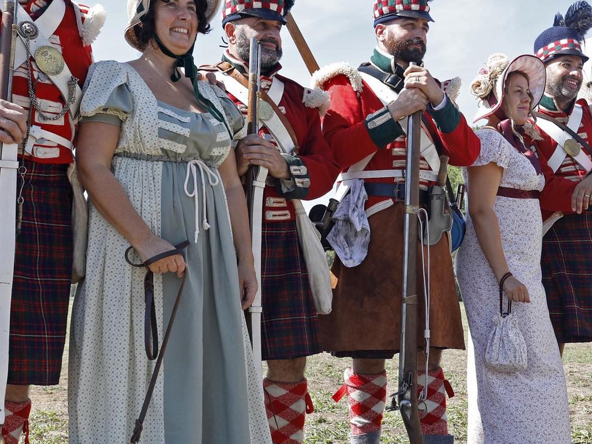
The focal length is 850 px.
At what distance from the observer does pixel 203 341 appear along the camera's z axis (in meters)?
3.23

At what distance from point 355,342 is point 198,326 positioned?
4.11 feet

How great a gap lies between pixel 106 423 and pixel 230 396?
1.46 feet

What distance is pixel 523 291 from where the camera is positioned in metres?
4.27

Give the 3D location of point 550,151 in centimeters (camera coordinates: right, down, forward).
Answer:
(148, -41, 483)

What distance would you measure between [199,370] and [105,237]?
585 millimetres

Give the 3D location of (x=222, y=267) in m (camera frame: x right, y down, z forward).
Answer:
(-0.27, 0.17, 3.30)

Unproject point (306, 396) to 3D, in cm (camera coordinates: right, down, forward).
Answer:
(6, 83, 412)

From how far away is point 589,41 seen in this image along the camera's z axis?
17.8ft

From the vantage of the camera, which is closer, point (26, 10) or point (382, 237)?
point (26, 10)

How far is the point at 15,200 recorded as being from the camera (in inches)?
119

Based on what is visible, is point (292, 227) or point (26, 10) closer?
point (26, 10)

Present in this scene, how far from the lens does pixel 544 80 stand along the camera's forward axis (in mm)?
4668

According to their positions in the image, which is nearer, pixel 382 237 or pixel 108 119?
pixel 108 119

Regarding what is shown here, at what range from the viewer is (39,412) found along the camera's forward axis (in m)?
7.29

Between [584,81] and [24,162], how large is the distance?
3.58 metres

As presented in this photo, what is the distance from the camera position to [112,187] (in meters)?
3.10

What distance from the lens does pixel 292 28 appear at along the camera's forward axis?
4.59m

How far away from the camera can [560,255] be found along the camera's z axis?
4.83 metres

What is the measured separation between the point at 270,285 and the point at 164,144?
101 centimetres

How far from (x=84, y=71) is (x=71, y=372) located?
3.82ft
